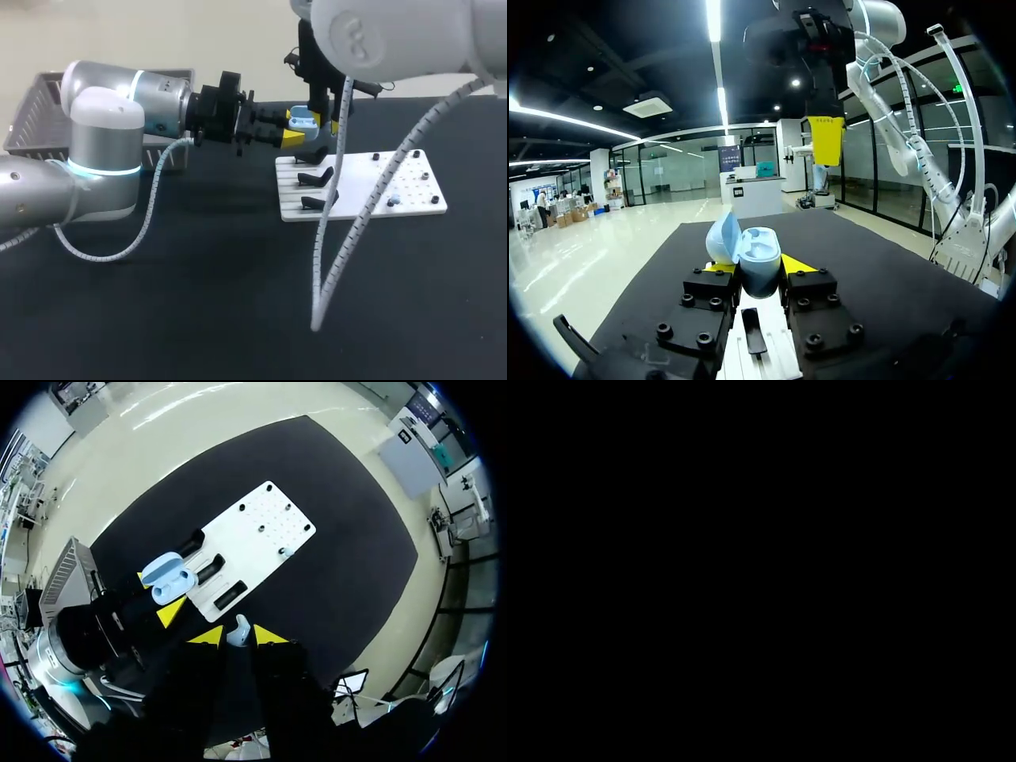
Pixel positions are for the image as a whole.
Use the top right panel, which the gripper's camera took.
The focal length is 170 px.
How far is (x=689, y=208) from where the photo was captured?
3896mm

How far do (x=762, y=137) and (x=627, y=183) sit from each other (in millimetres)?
4835

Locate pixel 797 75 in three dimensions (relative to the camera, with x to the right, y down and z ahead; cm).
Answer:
(69.6, -229.3, 278.5)

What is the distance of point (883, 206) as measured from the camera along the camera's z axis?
232.4 centimetres

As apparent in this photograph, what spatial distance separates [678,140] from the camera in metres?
4.75

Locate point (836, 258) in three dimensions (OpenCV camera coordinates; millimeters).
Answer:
(171, 158, 343)

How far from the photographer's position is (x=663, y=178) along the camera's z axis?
15.377 ft

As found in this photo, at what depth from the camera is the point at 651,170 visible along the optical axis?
459.3cm

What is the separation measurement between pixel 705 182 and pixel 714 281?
5.16 m

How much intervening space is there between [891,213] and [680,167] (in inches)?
213.85

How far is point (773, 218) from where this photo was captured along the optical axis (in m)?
0.71

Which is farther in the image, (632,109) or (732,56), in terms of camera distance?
(632,109)

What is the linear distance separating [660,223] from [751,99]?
3520 millimetres

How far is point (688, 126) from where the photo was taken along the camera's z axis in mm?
4637

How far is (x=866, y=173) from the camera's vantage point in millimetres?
2682

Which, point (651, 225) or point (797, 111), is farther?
point (797, 111)

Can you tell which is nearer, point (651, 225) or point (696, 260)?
point (696, 260)
